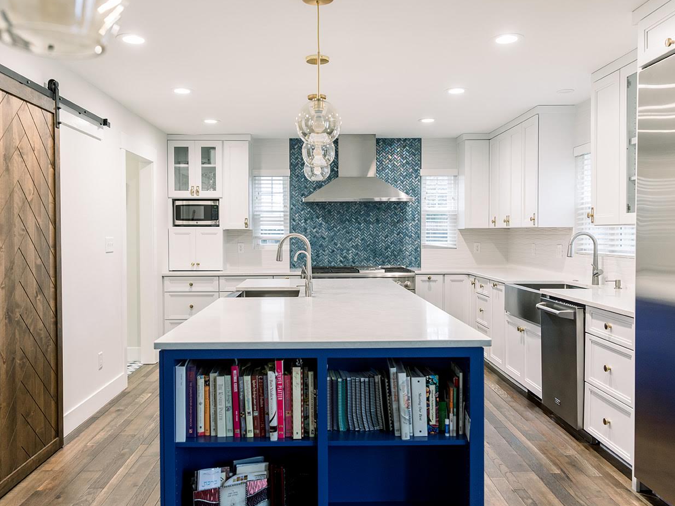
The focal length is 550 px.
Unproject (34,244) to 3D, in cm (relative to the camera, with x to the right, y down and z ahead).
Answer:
(-171, -5, 308)

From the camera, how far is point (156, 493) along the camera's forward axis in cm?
274

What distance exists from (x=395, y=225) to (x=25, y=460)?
15.1 feet

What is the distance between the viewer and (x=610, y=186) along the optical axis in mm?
3479

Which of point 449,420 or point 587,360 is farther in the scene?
point 587,360

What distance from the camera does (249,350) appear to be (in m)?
2.05

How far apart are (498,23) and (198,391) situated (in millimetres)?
2382

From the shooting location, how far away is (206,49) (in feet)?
10.9

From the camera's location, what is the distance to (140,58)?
11.3ft

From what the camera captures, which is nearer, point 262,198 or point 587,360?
point 587,360

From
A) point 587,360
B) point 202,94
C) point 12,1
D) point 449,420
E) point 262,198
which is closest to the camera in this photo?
point 12,1

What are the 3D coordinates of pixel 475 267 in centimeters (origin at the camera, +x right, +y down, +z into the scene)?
(162, 17, 660)

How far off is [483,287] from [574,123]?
171 centimetres

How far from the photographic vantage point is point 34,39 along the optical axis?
0.29m

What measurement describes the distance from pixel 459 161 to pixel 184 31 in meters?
4.12

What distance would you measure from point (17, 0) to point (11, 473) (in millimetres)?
3188

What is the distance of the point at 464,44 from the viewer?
3273mm

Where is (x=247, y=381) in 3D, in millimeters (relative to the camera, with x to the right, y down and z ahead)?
(-346, 490, 2108)

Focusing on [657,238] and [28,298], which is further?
[28,298]

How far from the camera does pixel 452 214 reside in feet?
21.8

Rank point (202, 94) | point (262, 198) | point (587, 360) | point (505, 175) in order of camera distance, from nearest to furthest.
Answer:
point (587, 360) < point (202, 94) < point (505, 175) < point (262, 198)

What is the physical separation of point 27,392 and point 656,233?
3248mm

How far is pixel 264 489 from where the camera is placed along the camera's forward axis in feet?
7.17
